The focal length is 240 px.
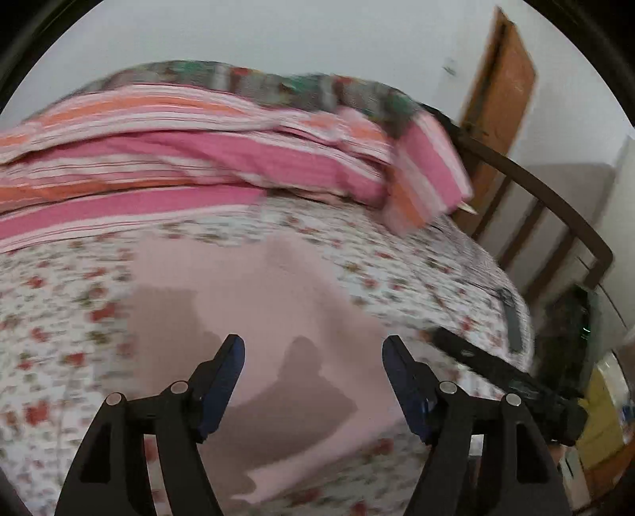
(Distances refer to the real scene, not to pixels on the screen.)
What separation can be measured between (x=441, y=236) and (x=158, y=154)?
669 millimetres

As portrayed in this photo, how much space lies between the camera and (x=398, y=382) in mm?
93

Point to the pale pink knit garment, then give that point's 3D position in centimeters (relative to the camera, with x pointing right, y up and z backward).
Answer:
[270, 302], at (-5.0, -3.0, -27.7)

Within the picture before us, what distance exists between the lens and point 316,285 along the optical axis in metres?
0.322

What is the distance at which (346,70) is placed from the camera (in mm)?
569

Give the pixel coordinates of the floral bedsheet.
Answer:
(60, 310)

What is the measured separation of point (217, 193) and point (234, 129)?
129 mm

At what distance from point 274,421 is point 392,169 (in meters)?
0.570

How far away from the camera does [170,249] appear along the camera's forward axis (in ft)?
0.991

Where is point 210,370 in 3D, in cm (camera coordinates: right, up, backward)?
(-4.0, -3.7, -8.3)

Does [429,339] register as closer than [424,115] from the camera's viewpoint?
Yes

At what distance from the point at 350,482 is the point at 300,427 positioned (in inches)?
2.86

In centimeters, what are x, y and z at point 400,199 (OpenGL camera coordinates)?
(19.7, 17.5, -51.1)

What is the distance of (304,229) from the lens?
1.422 ft

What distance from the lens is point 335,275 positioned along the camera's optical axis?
0.349 metres

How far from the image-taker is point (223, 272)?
0.296 m

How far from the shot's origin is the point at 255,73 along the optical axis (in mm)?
440

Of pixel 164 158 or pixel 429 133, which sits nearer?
pixel 164 158

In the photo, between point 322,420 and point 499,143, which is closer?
point 322,420
